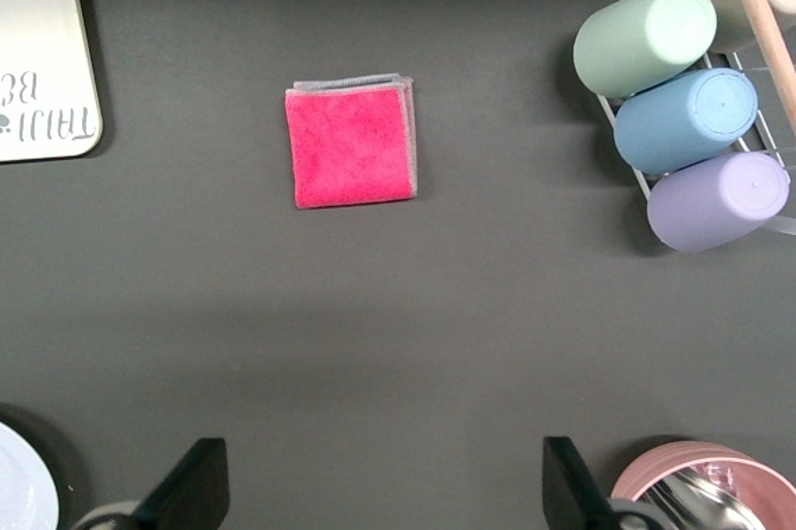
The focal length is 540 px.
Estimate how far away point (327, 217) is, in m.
0.559
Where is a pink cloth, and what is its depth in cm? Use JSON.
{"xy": [351, 143], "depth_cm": 52.6}
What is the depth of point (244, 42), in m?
0.526
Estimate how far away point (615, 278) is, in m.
0.566
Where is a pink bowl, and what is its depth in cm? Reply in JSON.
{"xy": [720, 487], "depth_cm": 55.3}
